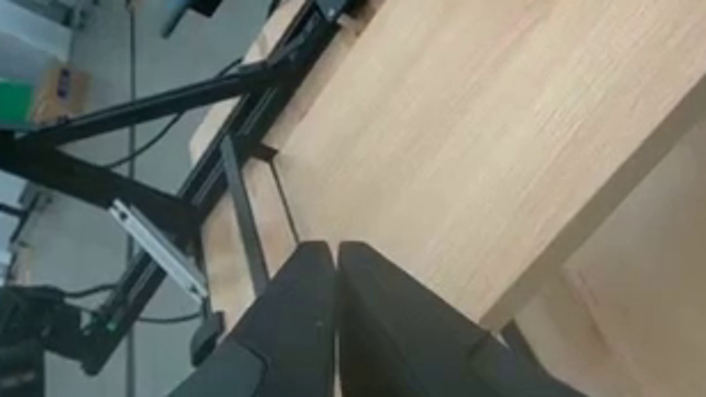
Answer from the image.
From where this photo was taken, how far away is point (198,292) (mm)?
834 millimeters
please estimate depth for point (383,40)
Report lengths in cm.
39.2 centimeters
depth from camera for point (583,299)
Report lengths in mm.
430 millimeters
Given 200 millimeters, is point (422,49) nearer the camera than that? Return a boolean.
false
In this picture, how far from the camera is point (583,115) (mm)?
264 millimeters
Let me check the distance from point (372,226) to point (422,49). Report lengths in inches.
3.5 inches
